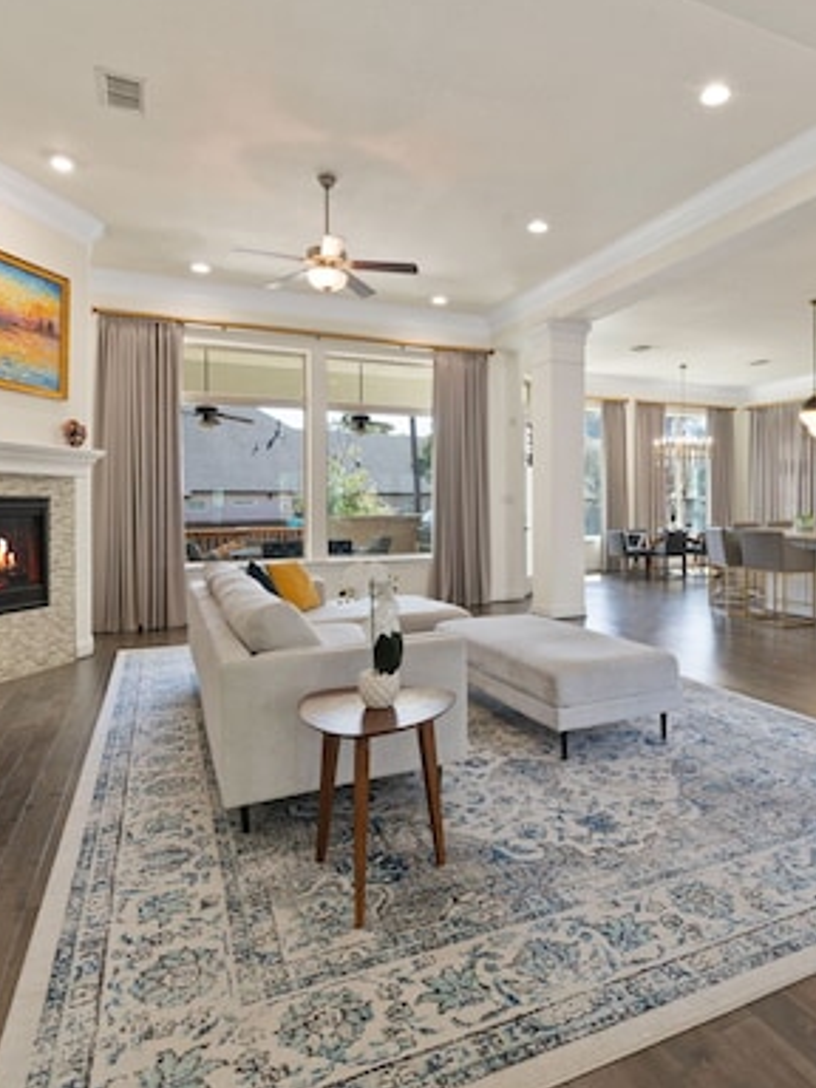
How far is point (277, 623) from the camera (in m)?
2.688
